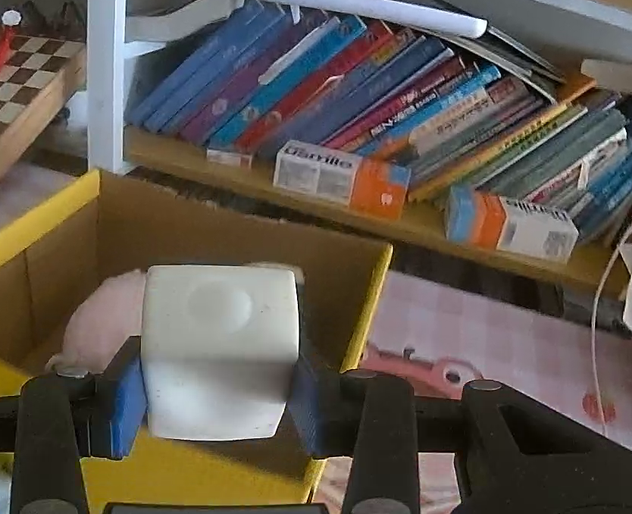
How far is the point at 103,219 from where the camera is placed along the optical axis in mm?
438

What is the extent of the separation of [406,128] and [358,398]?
545 mm

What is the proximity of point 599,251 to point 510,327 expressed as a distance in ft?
0.574

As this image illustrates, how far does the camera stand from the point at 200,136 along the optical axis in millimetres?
681

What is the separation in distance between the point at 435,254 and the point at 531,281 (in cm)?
12.4

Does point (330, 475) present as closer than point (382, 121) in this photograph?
Yes

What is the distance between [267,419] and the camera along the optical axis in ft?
0.457

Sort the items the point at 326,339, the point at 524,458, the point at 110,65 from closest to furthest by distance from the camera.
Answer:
1. the point at 524,458
2. the point at 326,339
3. the point at 110,65

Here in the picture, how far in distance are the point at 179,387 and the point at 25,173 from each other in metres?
0.616

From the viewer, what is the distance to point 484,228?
0.579 meters

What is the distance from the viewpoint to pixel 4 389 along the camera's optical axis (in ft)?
0.772

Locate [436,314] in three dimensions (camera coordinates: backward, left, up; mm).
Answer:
(-540, -117, -56)

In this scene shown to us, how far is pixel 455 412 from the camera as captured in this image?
0.094 metres

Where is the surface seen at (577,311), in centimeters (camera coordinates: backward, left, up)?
(-58.7, -29.5, -6.4)

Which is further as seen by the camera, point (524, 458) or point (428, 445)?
point (428, 445)

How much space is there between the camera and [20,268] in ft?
1.157

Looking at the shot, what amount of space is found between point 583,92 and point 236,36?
0.405 m

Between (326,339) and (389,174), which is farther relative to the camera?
(389,174)

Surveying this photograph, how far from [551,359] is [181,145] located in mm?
492

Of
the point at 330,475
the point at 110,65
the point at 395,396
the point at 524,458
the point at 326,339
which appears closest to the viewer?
the point at 524,458

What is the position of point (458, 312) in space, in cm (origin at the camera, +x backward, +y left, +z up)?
(-54.7, -14.1, -5.5)

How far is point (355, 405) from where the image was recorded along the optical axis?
0.103 metres

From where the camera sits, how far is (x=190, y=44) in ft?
2.239
